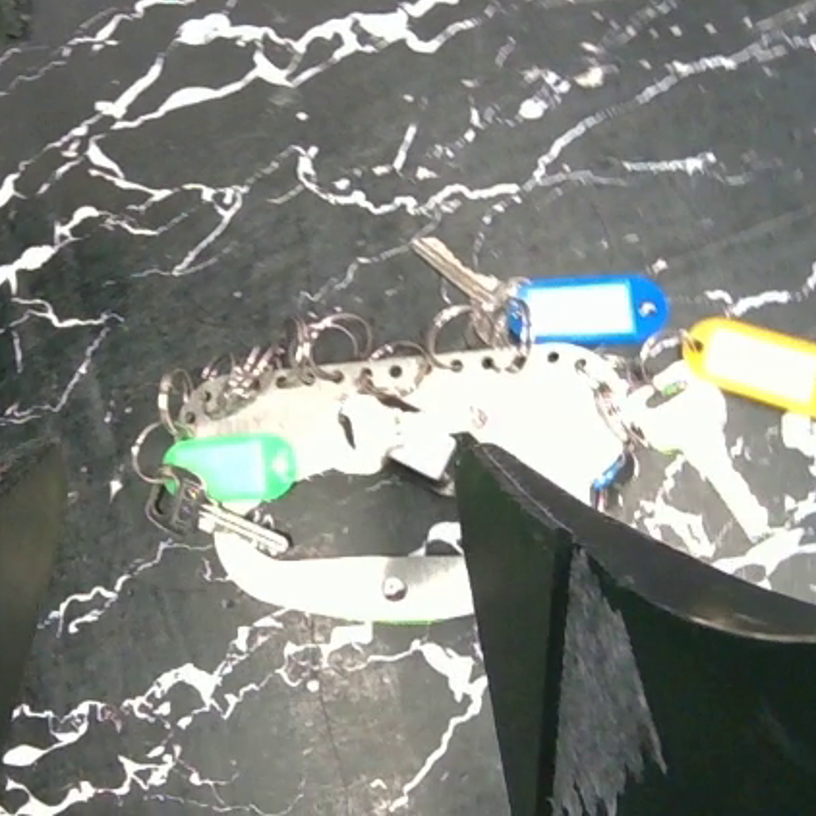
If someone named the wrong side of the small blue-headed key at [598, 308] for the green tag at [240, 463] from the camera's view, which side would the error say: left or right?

right

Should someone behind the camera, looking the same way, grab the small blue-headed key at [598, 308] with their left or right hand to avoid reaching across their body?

right

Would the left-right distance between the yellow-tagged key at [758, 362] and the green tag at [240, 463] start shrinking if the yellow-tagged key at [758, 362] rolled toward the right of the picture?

no

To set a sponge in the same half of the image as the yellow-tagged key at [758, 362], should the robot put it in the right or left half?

right

